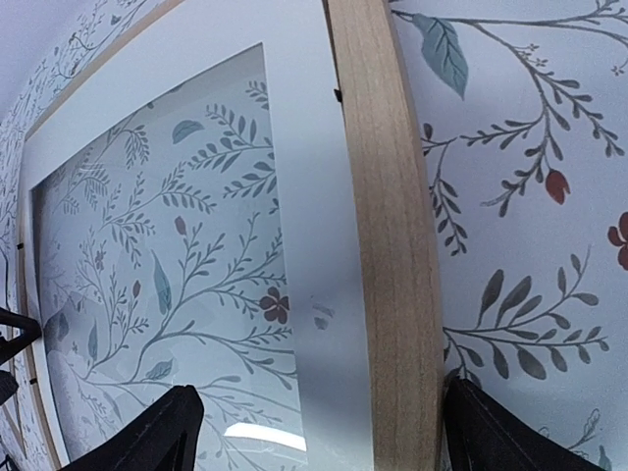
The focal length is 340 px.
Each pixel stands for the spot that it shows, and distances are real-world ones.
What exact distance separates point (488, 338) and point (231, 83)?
0.487ft

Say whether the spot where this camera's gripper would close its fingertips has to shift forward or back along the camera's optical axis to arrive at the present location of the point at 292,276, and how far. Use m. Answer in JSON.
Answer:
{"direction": "forward", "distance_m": 0.029}

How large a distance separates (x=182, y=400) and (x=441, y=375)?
0.254 feet

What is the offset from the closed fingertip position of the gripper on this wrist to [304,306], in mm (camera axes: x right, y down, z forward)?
(-5, -26, 26)

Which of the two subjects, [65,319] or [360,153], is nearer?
[360,153]

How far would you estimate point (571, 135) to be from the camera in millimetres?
83

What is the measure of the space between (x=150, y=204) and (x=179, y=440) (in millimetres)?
122

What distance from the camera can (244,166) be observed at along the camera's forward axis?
136 mm

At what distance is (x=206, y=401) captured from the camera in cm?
13.9

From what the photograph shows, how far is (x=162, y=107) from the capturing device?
0.542 ft

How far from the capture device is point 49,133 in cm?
25.0

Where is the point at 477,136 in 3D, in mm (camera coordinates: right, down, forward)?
(53, -31, 97)

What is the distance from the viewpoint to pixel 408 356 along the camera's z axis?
3.51 inches

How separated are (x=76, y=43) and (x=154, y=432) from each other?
1.269 feet

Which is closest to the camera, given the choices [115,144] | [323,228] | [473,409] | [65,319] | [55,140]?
[473,409]

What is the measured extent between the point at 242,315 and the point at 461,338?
84mm

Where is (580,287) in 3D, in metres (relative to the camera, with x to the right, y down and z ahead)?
(0.082, 0.017, 0.080)

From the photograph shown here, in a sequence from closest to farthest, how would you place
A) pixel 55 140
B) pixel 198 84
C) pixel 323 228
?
1. pixel 323 228
2. pixel 198 84
3. pixel 55 140

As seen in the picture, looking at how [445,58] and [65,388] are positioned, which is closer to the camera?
[445,58]

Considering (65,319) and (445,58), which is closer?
(445,58)

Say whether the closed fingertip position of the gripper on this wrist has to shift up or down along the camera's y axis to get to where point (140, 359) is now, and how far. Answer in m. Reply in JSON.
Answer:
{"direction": "down", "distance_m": 0.018}

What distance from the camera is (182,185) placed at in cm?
15.2

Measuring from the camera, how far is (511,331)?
89mm

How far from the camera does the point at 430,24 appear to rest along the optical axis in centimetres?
10.5

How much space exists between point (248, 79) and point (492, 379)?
0.153 meters

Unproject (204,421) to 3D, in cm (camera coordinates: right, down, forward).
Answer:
(-5.4, 9.1, 13.9)

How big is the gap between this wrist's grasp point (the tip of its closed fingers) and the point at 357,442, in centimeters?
3.1
